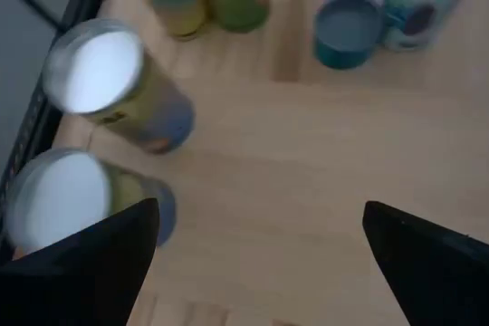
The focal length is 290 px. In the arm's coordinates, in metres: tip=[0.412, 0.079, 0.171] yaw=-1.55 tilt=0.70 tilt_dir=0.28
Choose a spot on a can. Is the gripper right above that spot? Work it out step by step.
Can: at (108, 85)
Where the gripper would land: (289, 241)
Gap right in the picture ≈ -0.100 m
Gap up in the picture ≈ 0.087 m
Picture right, in the arm's axes = (cos(yaw), sin(yaw)) = (cos(-1.55), sin(-1.55)) = (0.021, -1.000)
Picture up, in the arm's axes = (-sin(yaw), cos(yaw)) = (1.000, 0.021)
Move = gap right × picture right + gap up × picture up = -0.100 × (0.021, -1.000) + 0.087 × (1.000, 0.021) = (0.085, 0.102) m
Target = tip + move = (0.412, 0.079) + (0.085, 0.102) = (0.497, 0.181) m
Length of the move = √(0.085² + 0.102²) = 0.133 m
Lined up (within 0.02 m)? 0.133 ≥ 0.02, so no
